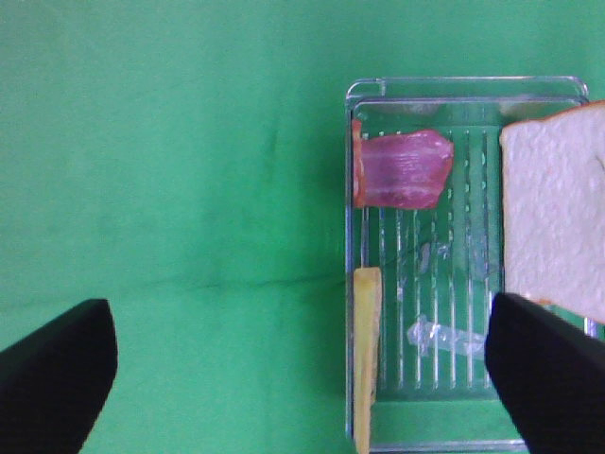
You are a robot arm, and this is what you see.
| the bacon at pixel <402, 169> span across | 48mm |
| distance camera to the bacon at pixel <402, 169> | 296mm |
